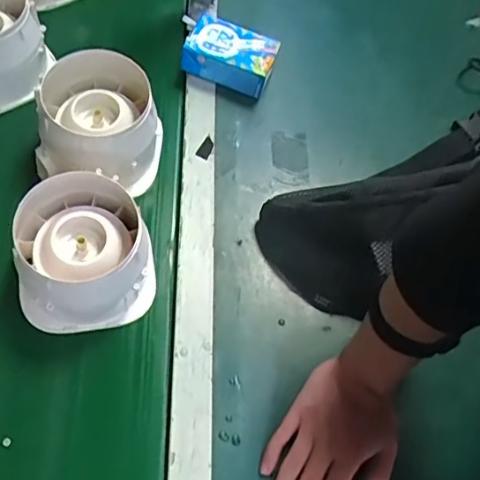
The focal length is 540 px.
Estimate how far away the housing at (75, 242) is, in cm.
52.4
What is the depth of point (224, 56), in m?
0.653
